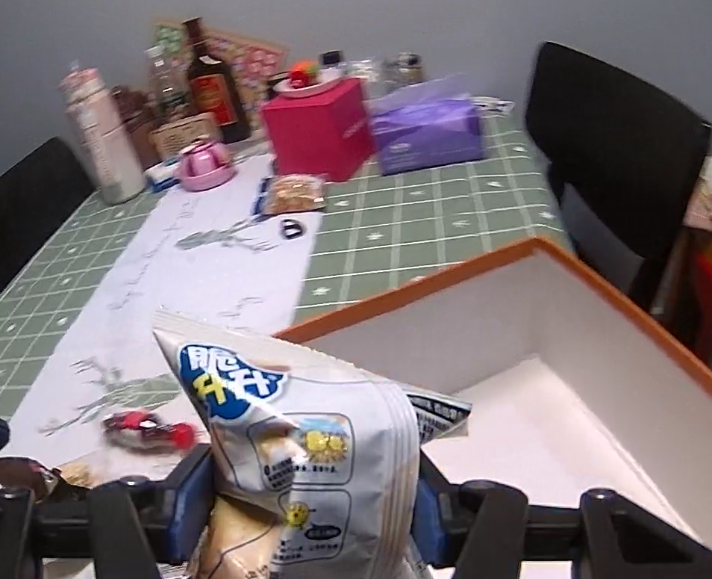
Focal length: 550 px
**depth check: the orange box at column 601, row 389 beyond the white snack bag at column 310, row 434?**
yes

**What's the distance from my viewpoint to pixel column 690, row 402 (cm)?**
Its depth is about 26.6 cm.

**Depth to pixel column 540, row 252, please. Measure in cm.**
It's about 37.8 cm away.

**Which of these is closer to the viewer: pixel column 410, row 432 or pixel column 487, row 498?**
It looks like pixel column 487, row 498 is nearer.

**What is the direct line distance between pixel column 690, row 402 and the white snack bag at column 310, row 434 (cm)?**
I get 25.2 cm.

